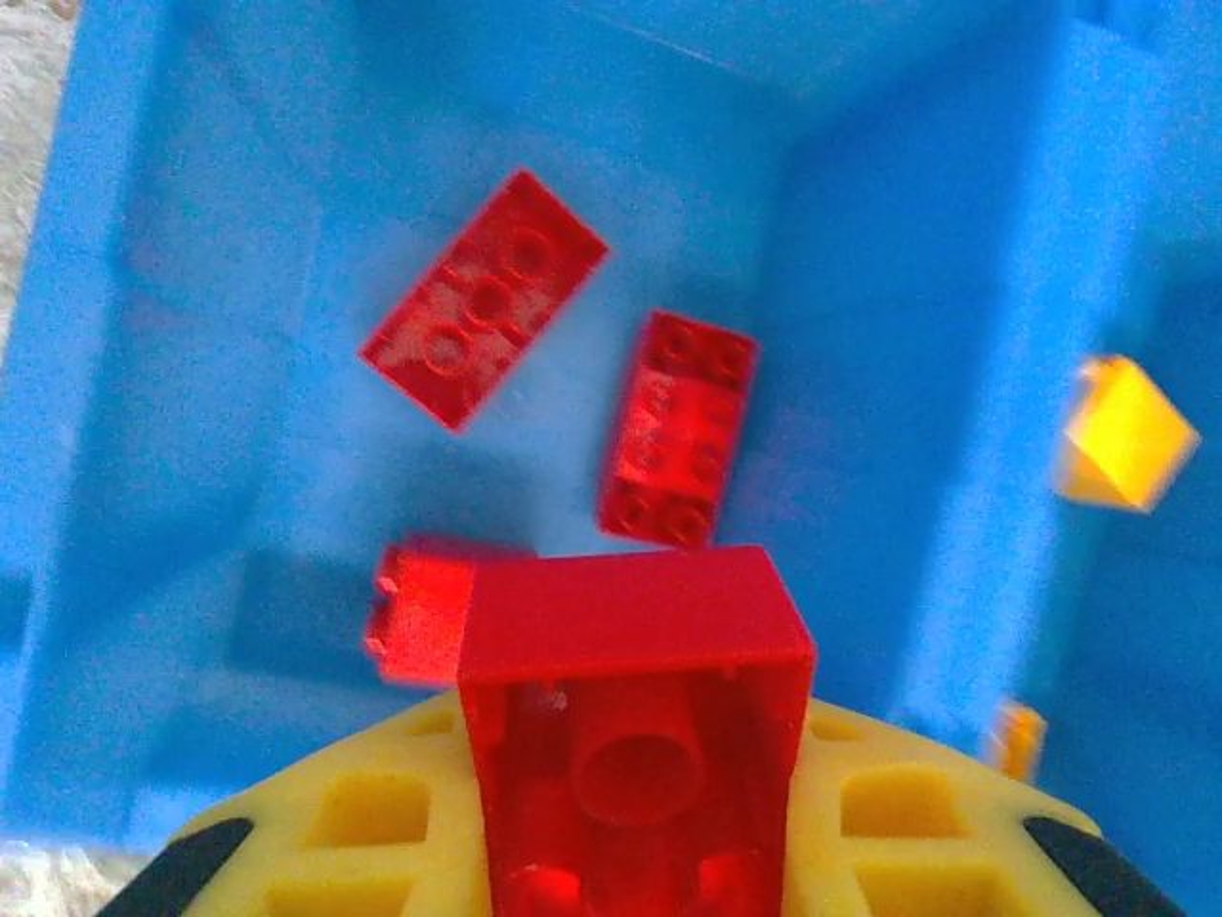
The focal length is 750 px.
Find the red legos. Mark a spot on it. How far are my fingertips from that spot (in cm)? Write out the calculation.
Where the fingertips would meet: pixel (630, 741), depth ≈ 9.3 cm
Red legos: pixel (678, 430), depth ≈ 20.9 cm
Ahead = object depth - fingertip depth = 20.9 - 9.3 = 11.6 cm
Right of the fingertips ≈ 1.5 cm
Down from the fingertips ≈ -4.3 cm
Total distance = √(ahead² + right² + down²) = √(11.6² + 1.5² + (-4.3)²) = 12.5 cm
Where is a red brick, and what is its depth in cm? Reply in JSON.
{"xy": [640, 650], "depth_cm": 6.1}
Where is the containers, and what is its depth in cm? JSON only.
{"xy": [115, 383], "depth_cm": 10.6}
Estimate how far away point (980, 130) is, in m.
0.144
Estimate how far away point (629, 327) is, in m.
0.222
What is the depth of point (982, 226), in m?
0.136
